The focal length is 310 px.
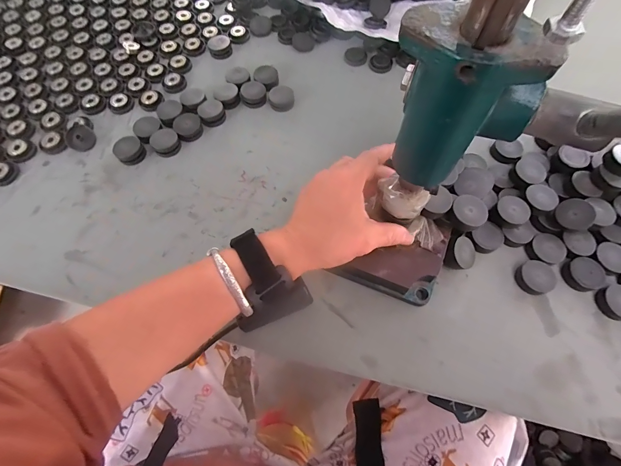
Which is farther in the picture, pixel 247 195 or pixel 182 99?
pixel 182 99

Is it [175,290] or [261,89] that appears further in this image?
[261,89]

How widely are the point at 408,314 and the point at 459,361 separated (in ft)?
0.195

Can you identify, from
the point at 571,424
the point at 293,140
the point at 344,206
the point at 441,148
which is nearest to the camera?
the point at 441,148

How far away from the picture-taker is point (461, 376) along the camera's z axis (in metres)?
0.285

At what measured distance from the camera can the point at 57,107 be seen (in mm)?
420

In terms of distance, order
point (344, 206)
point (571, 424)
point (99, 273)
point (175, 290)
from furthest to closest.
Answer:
point (99, 273) > point (571, 424) > point (344, 206) > point (175, 290)

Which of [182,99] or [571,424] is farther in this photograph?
[182,99]

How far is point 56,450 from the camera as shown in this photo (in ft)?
0.550

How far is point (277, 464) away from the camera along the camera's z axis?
341 mm

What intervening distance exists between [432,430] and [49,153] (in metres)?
0.546

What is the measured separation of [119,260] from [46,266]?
76mm

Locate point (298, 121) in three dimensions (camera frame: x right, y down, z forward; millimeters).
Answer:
(-16, -149, 419)

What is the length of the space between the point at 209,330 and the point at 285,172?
8.30 inches

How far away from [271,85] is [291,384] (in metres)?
0.836

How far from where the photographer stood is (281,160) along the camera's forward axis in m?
0.390

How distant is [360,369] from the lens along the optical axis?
0.290m

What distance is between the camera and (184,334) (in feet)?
0.720

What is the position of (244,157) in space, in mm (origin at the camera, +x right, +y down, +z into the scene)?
(-83, -95, 392)

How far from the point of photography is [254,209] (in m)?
0.362

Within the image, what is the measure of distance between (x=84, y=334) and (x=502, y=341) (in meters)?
0.334

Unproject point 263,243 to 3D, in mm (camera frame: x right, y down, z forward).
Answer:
(-37, 8, 246)

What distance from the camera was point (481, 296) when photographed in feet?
1.028
